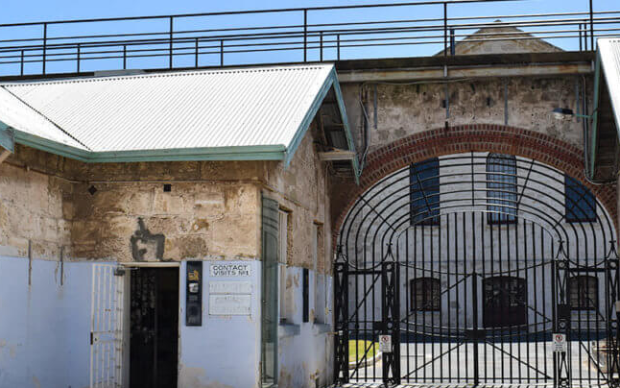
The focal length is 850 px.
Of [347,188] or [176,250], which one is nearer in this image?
[176,250]

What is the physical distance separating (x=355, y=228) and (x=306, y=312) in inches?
555

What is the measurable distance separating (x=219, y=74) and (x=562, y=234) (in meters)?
15.2

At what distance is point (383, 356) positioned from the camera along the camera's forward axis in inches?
582

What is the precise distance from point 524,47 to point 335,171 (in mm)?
12820

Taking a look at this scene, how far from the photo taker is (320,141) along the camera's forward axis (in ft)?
46.7

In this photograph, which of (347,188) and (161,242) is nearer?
(161,242)

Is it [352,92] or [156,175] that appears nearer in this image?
[156,175]

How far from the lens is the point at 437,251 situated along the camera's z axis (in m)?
27.7

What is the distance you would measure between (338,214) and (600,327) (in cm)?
1460

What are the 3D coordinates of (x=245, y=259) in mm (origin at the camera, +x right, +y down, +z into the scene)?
(-821, 840, 10995)

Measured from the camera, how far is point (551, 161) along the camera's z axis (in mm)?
14060

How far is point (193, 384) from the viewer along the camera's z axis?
11.0 m

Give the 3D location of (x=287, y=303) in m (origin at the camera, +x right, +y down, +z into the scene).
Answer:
(-0.33, 1.62, 12.59)

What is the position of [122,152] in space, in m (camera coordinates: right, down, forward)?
(-2.31, -0.51, 10.77)

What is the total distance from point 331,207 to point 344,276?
1.24m

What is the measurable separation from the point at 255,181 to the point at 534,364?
9862mm

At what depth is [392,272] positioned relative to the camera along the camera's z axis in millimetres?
14742

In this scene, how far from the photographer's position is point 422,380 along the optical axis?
15.8 metres

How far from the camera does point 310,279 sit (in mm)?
13804

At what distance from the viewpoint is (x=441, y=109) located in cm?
1447
